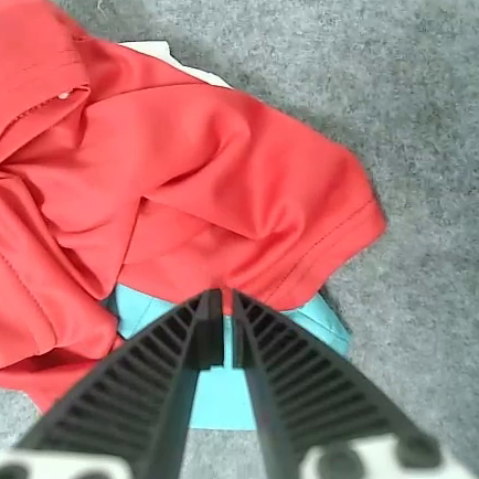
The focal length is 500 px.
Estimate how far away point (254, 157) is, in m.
0.25
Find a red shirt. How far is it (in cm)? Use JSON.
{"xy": [72, 167], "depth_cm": 22.3}
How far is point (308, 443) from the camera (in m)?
0.08
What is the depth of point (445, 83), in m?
0.27
